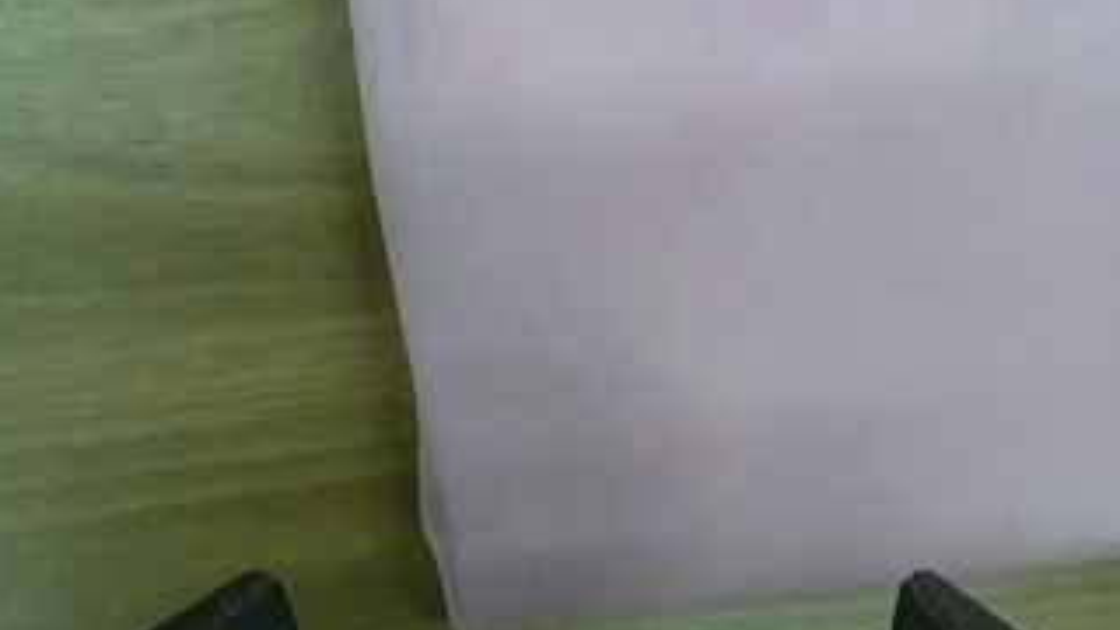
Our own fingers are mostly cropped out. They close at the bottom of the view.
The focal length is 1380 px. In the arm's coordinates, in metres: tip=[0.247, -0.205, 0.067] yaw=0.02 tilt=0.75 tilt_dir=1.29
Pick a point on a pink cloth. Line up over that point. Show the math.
Pink cloth: at (1027, 71)
Going straight down, the gripper lands at: (507, 516)
Offset right in the image ≈ 0.078 m
Offset up in the image ≈ 0.063 m
Image right, in the arm's axes = (cos(yaw), sin(yaw)) = (cos(0.02), sin(0.02)) = (1.000, 0.020)
Image up, in the arm's axes = (-sin(yaw), cos(yaw)) = (-0.020, 1.000)
Move = offset right · image right + offset up · image up = 0.078 · (1.000, 0.020) + 0.063 · (-0.020, 1.000) = (0.077, 0.065) m
Target = tip + move = (0.247, -0.205) + (0.077, 0.065) = (0.324, -0.140) m
Length of the move = √(0.077² + 0.065²) = 0.101 m
Lined up already (within 0.02 m)? 0.101 ≥ 0.02, so no
